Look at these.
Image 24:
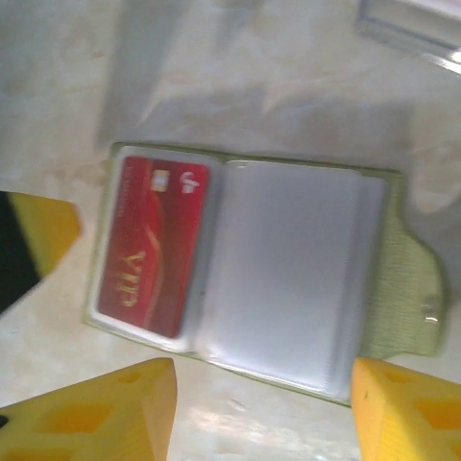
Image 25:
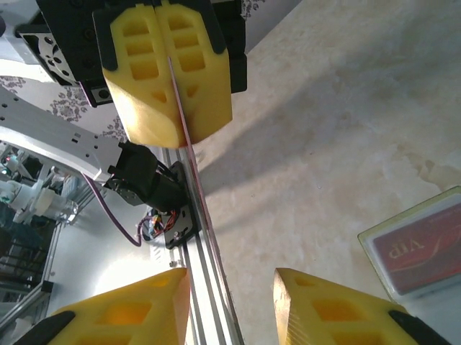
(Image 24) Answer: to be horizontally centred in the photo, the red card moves right.
